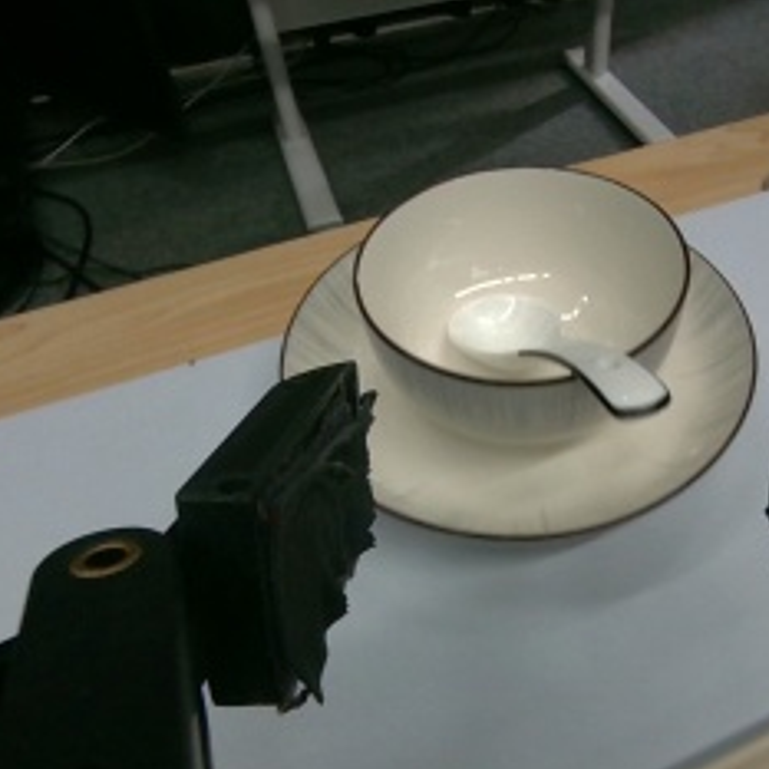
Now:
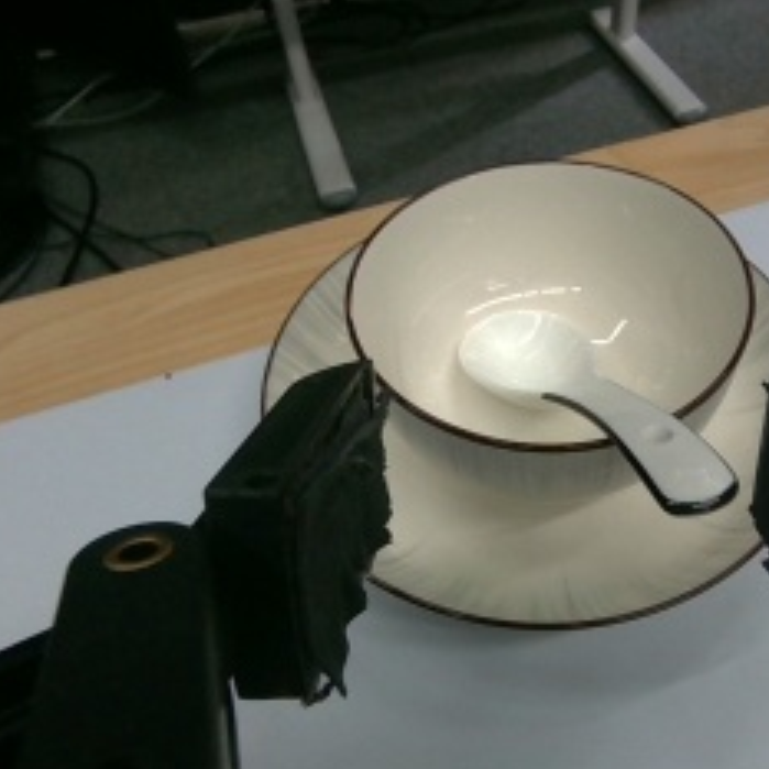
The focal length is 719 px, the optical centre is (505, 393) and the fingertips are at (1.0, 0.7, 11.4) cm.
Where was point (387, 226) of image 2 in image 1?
[382, 225]
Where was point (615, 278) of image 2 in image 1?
[578, 264]
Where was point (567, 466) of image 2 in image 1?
[539, 400]
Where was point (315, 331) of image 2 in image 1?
[324, 318]
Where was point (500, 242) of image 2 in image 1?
[480, 236]
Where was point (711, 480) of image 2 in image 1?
[649, 391]
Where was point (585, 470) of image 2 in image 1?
[555, 403]
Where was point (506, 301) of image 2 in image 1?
[487, 287]
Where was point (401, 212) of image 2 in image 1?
[393, 212]
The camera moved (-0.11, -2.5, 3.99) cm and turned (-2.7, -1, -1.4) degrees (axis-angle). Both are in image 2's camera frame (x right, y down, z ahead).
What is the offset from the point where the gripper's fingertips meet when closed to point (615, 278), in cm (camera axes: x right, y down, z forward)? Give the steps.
Same point in image 1: (578, 264)
Lens distortion: small
Corrected for the turn = (578, 264) rotated by (2.7, 1, 1.4) degrees = (595, 230)
Disparity in y = 230 - 278 = -48 px
Pixels from centre = 230 - 393 = -163 px
Depth = (focal length · move down - pixels from centre · move ahead) / disparity = (719 · (-2.5) - (-163) · 3.99) / (-48) = (-1797.5 - (-650.37)) / (-48) = -1147.13 / (-48) = 23.9 cm
Right of the camera = (x - centre x) · depth / focal length = (615 - 505) · 23.9 / 719 = 3.7 cm
Down from the camera = (y - centre y) · depth / focal length = (278 - 393) · 23.9 / 719 = -3.8 cm
From the fingertips = (right, down, depth) - fingertips = (3.7, -3.8, 23.9) - (1.0, 0.7, 11.4) = (2.7, -4.5, 12.5) cm
Is that point where the fingertips would close? no
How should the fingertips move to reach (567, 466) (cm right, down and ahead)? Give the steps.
Same point in image 1: (539, 400)
Lens distortion: small
Corrected for the turn = (539, 400) rotated by (2.7, 1, 1.4) degrees = (552, 367)
Disparity in y = 367 - 466 = -99 px
Pixels from centre = 367 - 393 = -26 px
Depth = (focal length · move down - pixels from centre · move ahead) / disparity = (719 · (-2.5) - (-26) · 3.99) / (-99) = (-1797.5 - (-103.74)) / (-99) = -1693.76 / (-99) = 17.1 cm
Right of the camera = (x - centre x) · depth / focal length = (567 - 505) · 17.1 / 719 = 1.5 cm
Down from the camera = (y - centre y) · depth / focal length = (466 - 393) · 17.1 / 719 = 1.7 cm
From the fingertips = (right, down, depth) - fingertips = (1.5, 1.7, 17.1) - (1.0, 0.7, 11.4) = (0.5, 1.0, 5.7) cm
Is that point where the fingertips would close? no
